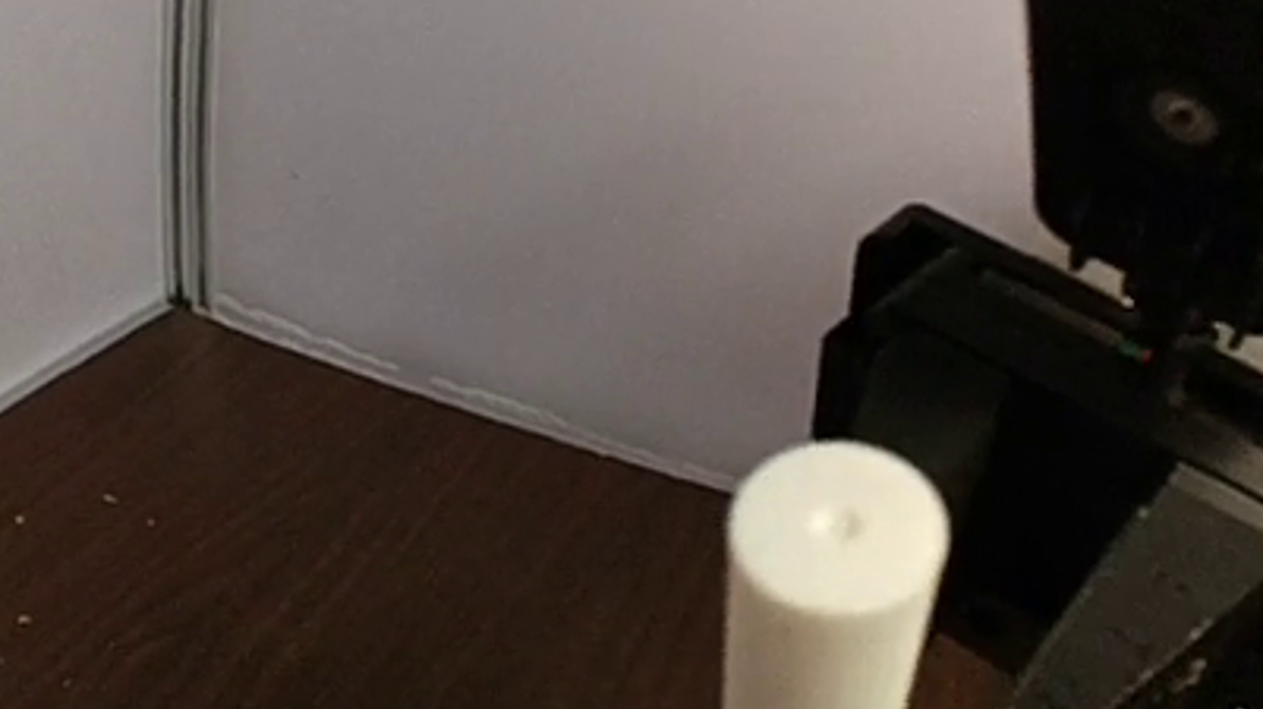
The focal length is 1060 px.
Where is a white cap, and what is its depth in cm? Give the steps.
Position in the image: (839, 530)
Opposite edges: (724, 639), (919, 646)
Size in the image = sqrt((919 - 724)^2 + (646 - 639)^2) = 195 px
Physical size: about 1.4 cm
Distance from the camera = focal length * physical size / size in the image = 1060 * 1.4 / 195 = 7.6 cm
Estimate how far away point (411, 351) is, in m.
0.794
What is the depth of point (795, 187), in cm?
67.5
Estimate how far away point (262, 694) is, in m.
0.457
